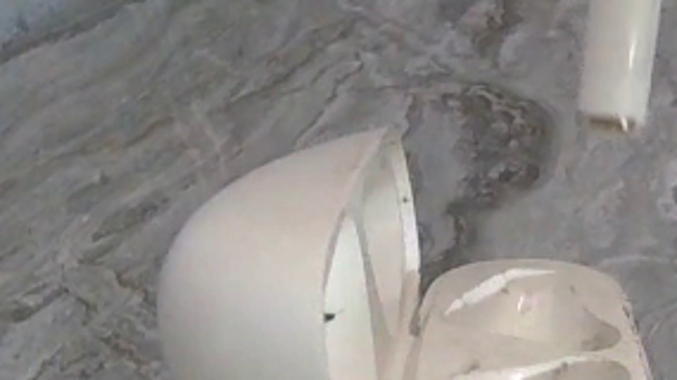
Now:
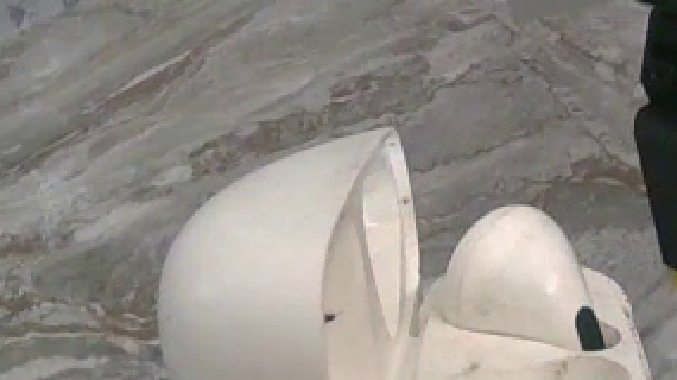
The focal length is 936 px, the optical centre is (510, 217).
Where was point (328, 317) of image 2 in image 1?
moved
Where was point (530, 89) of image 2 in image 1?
[115, 375]
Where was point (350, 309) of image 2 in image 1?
moved
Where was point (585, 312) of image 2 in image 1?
moved
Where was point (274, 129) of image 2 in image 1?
out of view
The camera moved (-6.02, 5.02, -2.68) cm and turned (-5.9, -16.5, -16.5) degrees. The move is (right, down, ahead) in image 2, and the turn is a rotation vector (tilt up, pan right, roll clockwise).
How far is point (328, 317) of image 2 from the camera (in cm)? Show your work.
In image 1: it moved, so can't triangulate
Depth ≈ 6.4 cm
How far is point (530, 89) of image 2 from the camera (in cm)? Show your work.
In image 1: (115, 375)
Lens distortion: small
Corrected for the turn = (115, 375) rotated by (5.9, 16.5, 16.5) degrees = (391, 198)
Shift in x = 391 − 530 = -139 px
Pixels from centre = 391 − 510 = -119 px
Depth = (focal length × move right − pixels from centre × move ahead) / shift = (936 × (-6.02) − (-119) × (-2.68)) / (-139) = (-5634.72 − 318.92) / (-139) = -5953.64 / (-139) = 42.8 cm
